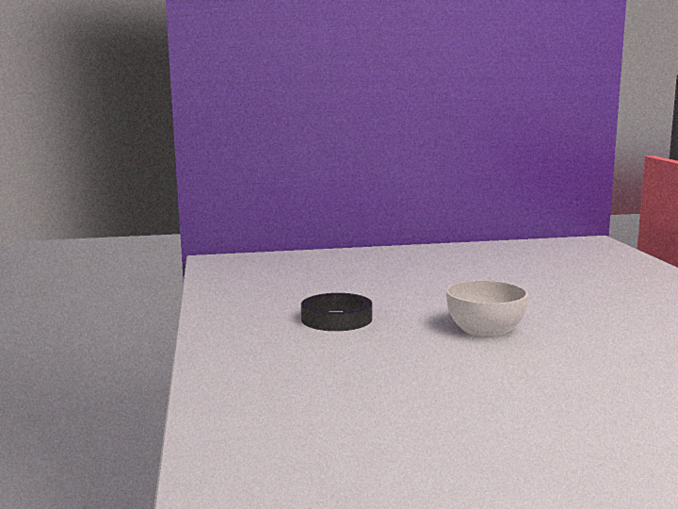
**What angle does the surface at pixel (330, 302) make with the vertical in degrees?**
0

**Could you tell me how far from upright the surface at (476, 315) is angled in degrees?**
10

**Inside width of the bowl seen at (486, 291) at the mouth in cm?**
10

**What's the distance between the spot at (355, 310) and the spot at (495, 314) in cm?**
19

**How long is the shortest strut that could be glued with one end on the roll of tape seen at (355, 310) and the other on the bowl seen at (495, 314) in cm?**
11

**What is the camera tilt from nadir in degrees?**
76

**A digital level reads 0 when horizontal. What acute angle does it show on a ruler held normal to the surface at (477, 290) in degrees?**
7

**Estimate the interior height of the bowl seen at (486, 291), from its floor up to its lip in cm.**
5

